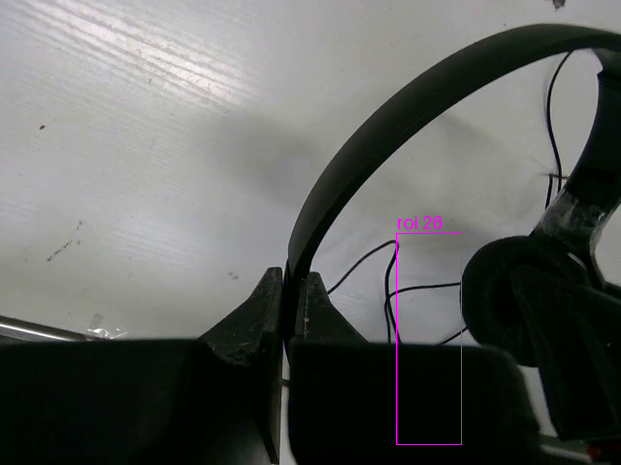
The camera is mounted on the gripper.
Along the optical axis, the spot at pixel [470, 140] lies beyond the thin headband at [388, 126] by 206 millimetres.
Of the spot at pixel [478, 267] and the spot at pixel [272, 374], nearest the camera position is the spot at pixel [272, 374].
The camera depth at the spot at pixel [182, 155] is 275 millimetres.
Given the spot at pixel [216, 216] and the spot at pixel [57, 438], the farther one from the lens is the spot at pixel [216, 216].
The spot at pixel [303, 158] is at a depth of 293 millimetres.
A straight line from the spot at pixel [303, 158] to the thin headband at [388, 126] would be 186 millimetres long.
